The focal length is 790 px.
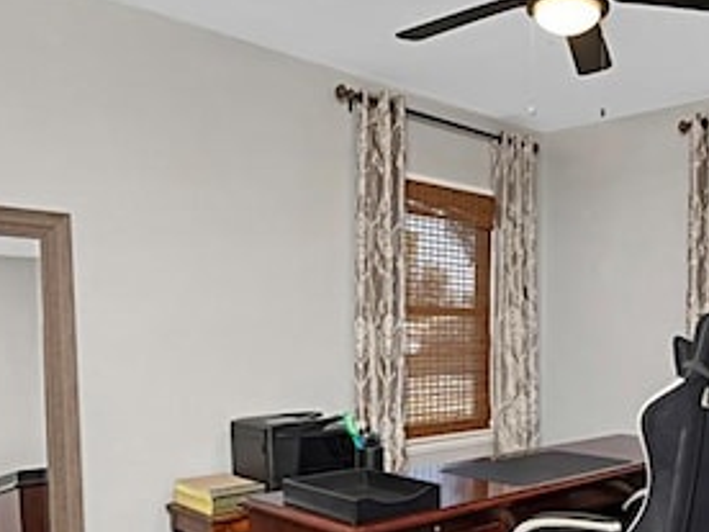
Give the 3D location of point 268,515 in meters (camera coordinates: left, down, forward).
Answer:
(0.23, 0.70, 2.25)

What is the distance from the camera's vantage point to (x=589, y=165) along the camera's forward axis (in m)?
4.96

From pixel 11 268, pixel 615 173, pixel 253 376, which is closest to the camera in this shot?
pixel 11 268

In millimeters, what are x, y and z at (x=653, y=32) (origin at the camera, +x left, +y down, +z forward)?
(-1348, -1049, 3445)

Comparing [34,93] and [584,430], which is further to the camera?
[584,430]

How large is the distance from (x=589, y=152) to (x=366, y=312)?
1920 millimetres

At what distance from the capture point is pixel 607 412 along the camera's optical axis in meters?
4.72

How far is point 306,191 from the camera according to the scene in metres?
4.11

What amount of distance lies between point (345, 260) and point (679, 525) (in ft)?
8.18

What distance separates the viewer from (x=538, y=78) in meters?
4.22

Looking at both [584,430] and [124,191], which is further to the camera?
[584,430]

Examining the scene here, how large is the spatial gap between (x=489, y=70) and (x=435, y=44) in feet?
1.45

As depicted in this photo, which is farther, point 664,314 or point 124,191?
point 664,314

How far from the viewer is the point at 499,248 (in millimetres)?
4936

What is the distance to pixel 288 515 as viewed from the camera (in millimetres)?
2151

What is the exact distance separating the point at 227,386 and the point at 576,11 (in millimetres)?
2334

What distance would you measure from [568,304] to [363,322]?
1599mm

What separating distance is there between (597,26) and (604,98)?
2147 millimetres

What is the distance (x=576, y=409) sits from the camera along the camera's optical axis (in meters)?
4.92

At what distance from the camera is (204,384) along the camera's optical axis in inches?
146

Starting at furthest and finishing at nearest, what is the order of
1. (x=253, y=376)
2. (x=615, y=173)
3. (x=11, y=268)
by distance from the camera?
(x=615, y=173), (x=253, y=376), (x=11, y=268)

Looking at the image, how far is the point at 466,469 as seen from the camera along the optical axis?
112 inches

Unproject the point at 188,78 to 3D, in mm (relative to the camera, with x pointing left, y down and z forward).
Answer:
(694, -814, 3752)
